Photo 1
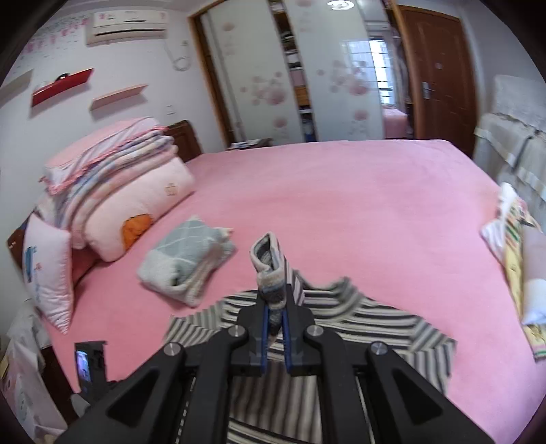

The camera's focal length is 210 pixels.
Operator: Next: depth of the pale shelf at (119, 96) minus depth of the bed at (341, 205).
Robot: ~13.3 in.
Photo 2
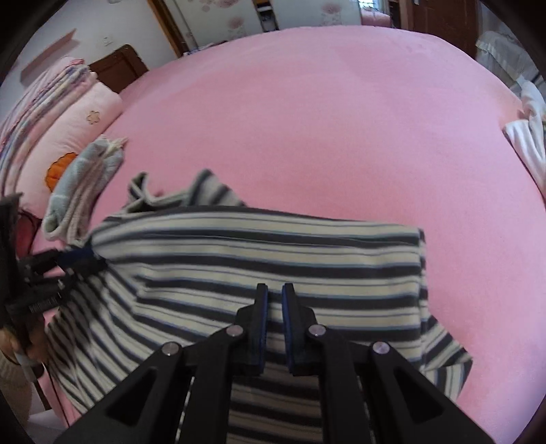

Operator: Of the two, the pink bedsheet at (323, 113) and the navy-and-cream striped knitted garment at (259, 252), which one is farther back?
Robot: The pink bedsheet.
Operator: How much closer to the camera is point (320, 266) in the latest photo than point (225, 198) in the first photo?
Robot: 29.4 in.
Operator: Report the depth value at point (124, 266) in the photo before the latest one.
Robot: ~24.4 in.
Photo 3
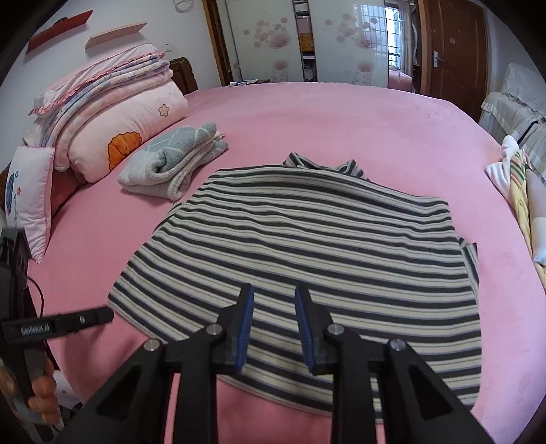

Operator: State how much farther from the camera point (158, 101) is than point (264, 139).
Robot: ~7.5 in.
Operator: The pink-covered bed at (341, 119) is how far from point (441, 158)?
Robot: ~12.3 in.
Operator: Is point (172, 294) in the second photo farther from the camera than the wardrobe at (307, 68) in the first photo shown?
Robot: No.
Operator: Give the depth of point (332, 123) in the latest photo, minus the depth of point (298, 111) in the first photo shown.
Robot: -51.1 in.
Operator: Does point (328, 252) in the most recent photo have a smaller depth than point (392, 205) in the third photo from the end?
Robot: Yes.
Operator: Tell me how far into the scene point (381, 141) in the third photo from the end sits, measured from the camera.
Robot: ~43.0 in.
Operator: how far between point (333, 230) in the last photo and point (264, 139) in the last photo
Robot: ~13.4 in.
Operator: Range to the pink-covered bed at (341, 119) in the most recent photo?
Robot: ~20.9 in.
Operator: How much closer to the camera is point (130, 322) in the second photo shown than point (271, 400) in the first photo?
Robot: 4.0 in.
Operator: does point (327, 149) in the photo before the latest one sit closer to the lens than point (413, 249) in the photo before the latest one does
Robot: No.
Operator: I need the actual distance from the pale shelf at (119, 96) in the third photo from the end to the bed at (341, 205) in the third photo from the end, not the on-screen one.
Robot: ~65.3 in.
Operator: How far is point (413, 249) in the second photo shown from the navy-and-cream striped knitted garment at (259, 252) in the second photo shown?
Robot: ~4.0 in.
